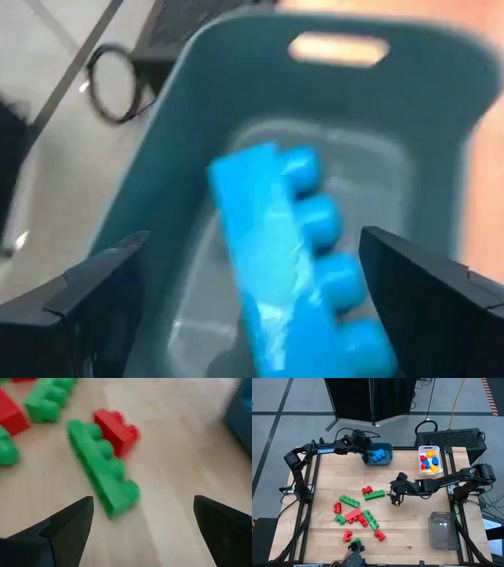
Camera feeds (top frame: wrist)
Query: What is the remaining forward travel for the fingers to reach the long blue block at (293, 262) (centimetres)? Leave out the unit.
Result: 3.3
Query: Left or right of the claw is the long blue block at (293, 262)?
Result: right
